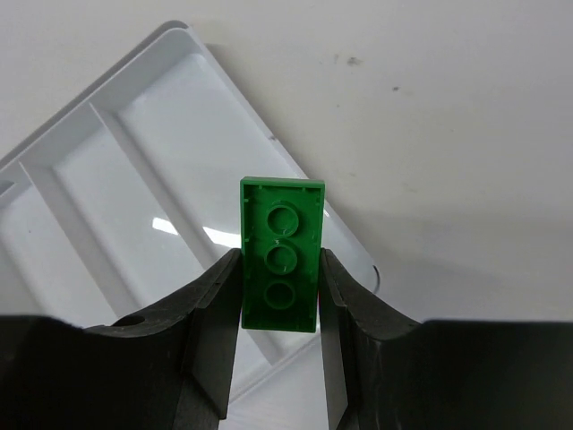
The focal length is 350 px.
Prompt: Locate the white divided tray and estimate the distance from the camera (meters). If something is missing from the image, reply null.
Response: (134,170), 0.314 m

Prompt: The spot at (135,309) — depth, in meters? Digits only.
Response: 0.301

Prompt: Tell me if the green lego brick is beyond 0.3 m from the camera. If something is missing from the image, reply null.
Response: no

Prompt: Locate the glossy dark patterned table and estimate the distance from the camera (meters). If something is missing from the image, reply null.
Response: null

